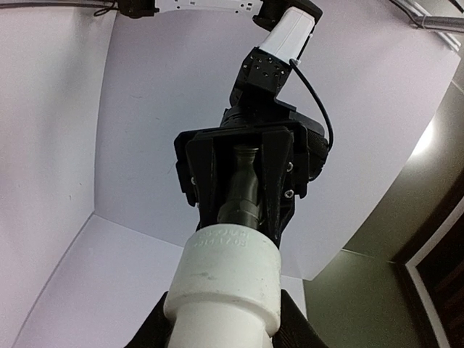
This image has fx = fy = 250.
1. Thinking about the fitting at (228, 283), would the faucet at (243, 188) need to go farther away from the camera or closer to the camera to end up in the same spot?
Closer
2. Judging by the image, which way, down or up, should the fitting at (228, 283) go to reach the faucet at (243, 188)?
Up
